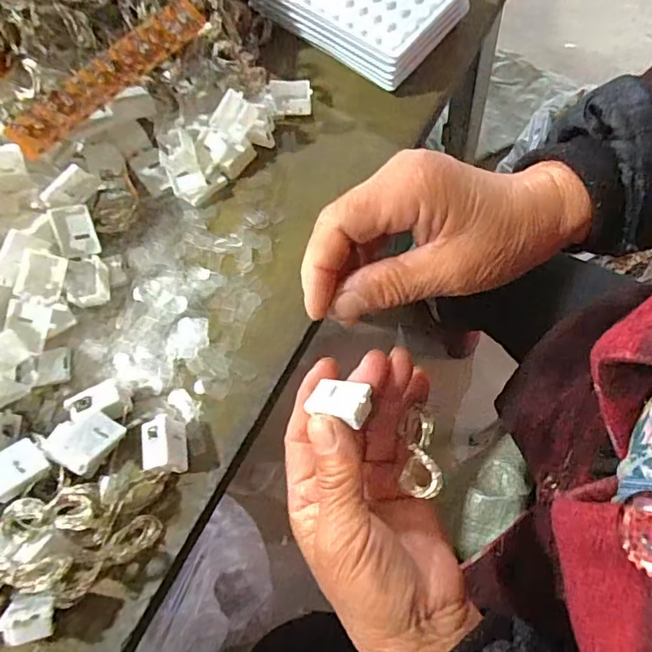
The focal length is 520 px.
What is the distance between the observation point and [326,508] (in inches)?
8.86

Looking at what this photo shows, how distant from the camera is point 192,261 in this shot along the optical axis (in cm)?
33.1

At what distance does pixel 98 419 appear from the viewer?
280 mm

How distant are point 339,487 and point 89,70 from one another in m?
0.27

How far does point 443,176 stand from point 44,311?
0.23m

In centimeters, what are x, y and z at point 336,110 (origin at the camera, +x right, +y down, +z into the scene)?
(1.1, -14.5, 36.2)

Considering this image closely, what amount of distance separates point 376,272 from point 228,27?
0.706 feet

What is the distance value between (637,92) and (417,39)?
159 mm

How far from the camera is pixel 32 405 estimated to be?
0.31m

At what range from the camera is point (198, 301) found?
31.9cm

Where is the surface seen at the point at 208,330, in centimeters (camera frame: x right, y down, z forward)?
(-6.3, 0.3, 31.1)

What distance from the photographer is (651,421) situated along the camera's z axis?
187 millimetres

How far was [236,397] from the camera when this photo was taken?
0.30 m

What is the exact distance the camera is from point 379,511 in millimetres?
255

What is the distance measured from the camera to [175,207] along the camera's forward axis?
0.35 metres

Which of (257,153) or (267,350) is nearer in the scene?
(267,350)

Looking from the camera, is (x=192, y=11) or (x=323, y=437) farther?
(x=192, y=11)

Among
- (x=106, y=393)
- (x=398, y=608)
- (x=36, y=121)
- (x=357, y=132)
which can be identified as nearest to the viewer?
(x=398, y=608)

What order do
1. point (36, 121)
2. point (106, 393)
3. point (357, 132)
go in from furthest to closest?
point (357, 132), point (36, 121), point (106, 393)

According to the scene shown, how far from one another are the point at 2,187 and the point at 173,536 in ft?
0.69

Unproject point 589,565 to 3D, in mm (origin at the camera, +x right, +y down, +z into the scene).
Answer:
(91, 83, 162)

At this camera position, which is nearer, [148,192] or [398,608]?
[398,608]

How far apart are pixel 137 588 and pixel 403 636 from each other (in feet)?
0.45
